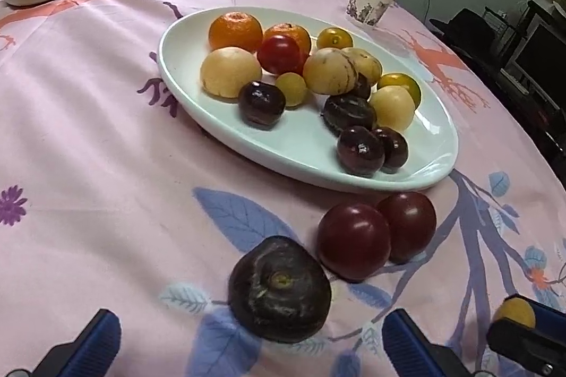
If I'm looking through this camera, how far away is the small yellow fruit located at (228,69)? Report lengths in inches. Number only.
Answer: 8.3
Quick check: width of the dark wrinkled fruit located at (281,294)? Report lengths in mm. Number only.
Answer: 46
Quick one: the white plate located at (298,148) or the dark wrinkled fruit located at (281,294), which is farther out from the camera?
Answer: white plate
